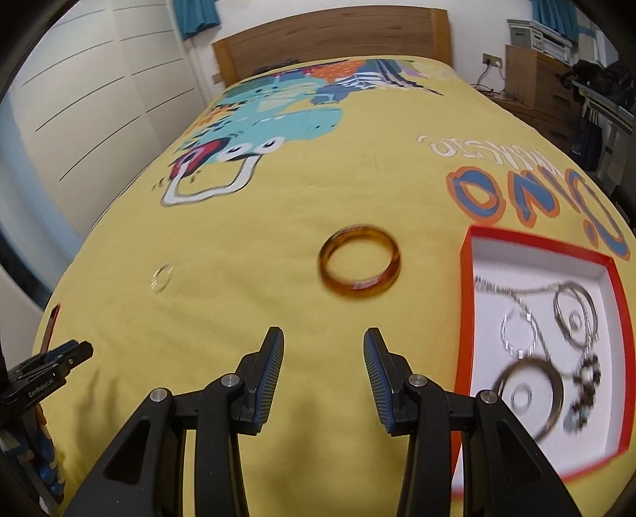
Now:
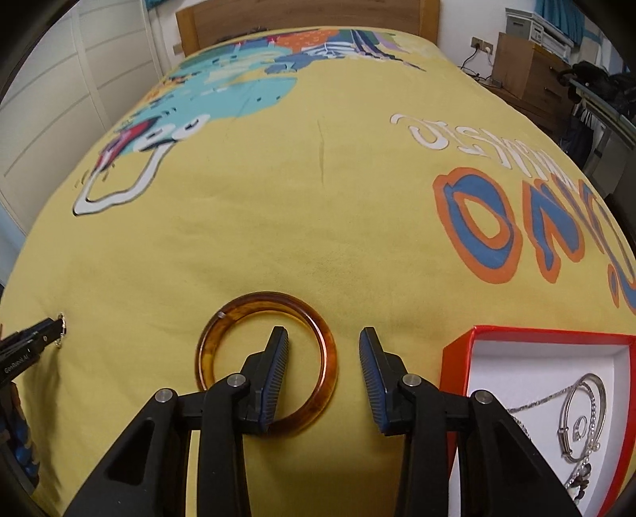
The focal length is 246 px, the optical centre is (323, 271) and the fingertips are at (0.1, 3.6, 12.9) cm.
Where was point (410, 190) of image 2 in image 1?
[430, 180]
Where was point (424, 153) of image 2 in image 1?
[439, 159]
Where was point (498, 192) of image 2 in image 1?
[490, 179]
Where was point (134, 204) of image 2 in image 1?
[238, 194]
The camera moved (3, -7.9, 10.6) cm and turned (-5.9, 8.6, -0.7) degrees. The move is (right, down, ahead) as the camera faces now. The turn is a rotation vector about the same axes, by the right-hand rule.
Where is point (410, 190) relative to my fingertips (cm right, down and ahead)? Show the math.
In image 1: (430, 180)
Lens distortion: too large to triangulate
Estimated depth ≈ 17.4 cm
Right of the camera ≈ 6.7 cm
Down from the camera ≈ -6.2 cm
From the fingertips = (right, down, depth) - fingertips = (6.7, -6.2, 17.4) - (0.1, 3.6, 12.9) = (6.6, -9.8, 4.5) cm
Between the fingers? no
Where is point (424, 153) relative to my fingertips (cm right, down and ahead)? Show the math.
In image 1: (439, 159)
Lens distortion: too large to triangulate
Estimated depth ≈ 20.3 cm
Right of the camera ≈ 9.7 cm
Down from the camera ≈ -11.4 cm
From the fingertips = (right, down, depth) - fingertips = (9.7, -11.4, 20.3) - (0.1, 3.6, 12.9) = (9.6, -15.0, 7.4) cm
Between the fingers? no
